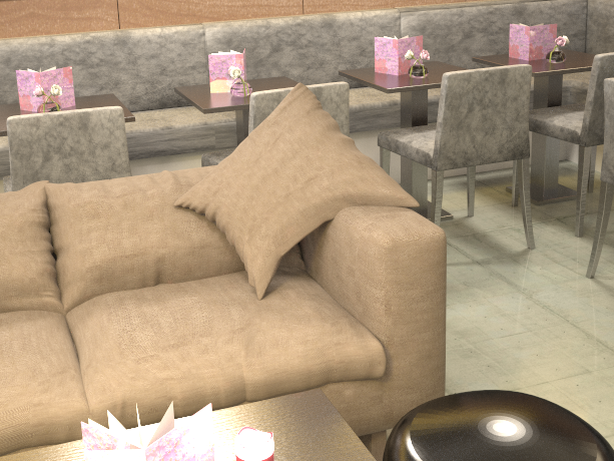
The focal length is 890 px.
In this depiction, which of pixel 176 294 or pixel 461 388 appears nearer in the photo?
pixel 176 294

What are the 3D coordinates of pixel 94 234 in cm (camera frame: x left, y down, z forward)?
(55, 1, 230)

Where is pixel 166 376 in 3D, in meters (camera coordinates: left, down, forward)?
(0.31, 0.32, 1.96)

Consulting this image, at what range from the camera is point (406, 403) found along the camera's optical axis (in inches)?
86.1

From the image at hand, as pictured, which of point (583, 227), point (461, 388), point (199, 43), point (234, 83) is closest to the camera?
point (461, 388)

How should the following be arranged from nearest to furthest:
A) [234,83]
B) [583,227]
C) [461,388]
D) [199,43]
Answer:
[461,388], [234,83], [583,227], [199,43]

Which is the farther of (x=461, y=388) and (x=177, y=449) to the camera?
(x=461, y=388)

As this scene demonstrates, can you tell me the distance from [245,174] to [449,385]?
35.6 inches

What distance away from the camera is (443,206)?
418 centimetres

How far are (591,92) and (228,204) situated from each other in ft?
6.35

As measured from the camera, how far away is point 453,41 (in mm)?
4724

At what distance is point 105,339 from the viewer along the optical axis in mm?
2096

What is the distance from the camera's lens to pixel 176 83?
4.25 meters

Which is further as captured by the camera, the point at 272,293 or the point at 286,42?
the point at 286,42

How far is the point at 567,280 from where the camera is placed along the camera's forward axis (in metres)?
3.35

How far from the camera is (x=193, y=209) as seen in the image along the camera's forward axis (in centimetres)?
238

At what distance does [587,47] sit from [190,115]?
2.38 m

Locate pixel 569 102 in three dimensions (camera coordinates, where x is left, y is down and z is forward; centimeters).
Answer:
(-136, -67, 462)

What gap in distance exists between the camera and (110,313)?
222 centimetres

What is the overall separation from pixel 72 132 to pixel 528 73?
171cm

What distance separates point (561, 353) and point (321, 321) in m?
1.02

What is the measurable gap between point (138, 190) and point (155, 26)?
80.7 inches

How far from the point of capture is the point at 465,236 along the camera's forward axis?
3.81 m
